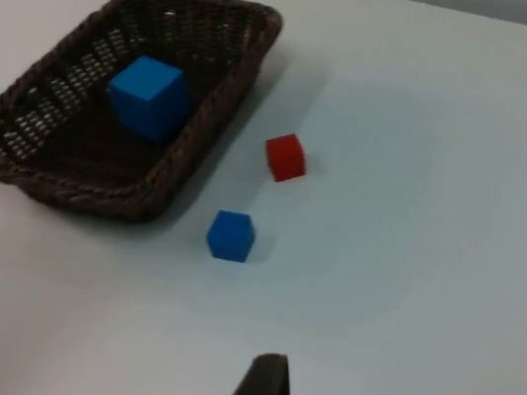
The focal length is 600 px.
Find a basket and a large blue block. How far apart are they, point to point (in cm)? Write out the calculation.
Basket: pixel (212, 107), depth ≈ 52.4 cm
Large blue block: pixel (148, 97), depth ≈ 53.5 cm
Gap across the image ≈ 5.9 cm
Depth gap = 53.5 - 52.4 = 1.1 cm
Distance = sqrt(gap across the image^2 + depth gap^2) = sqrt(5.9^2 + 1.1^2) = 6.0 cm
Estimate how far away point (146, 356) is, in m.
0.439
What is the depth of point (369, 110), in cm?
61.6
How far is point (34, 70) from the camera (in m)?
0.564
